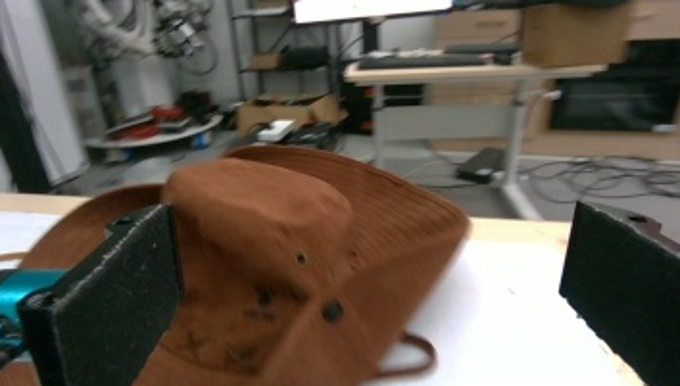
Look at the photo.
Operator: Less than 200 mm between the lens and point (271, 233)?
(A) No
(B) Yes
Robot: (A)
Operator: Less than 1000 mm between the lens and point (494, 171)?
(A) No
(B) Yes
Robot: (A)
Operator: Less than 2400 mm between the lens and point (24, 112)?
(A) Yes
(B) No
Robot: (A)
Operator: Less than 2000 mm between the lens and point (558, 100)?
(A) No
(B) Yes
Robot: (A)
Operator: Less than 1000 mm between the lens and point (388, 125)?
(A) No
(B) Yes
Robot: (A)
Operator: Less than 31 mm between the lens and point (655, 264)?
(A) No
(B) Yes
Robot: (A)
